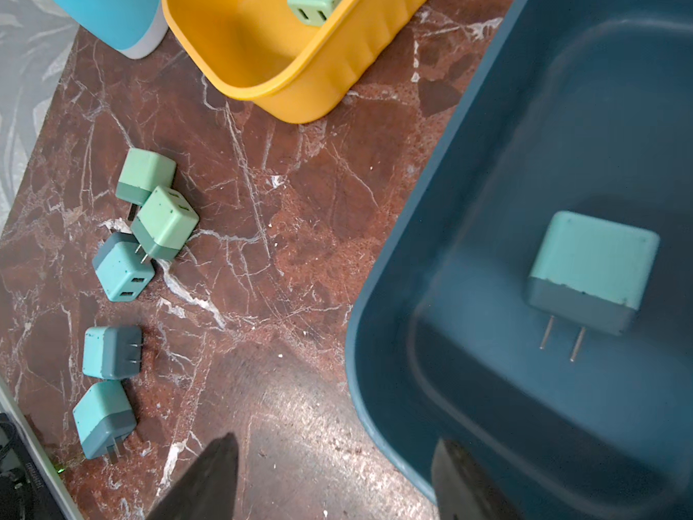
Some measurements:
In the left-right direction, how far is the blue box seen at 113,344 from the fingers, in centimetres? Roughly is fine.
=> 19 cm to the left
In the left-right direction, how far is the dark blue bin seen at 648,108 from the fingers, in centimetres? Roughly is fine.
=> 15 cm to the right
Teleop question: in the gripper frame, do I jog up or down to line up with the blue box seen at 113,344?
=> Down
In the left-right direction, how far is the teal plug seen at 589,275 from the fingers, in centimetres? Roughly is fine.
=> 11 cm to the right
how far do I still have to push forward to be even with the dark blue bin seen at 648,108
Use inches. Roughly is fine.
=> 5 in
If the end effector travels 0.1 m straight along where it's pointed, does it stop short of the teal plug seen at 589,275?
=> No
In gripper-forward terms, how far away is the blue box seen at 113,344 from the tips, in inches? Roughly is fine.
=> 7 in
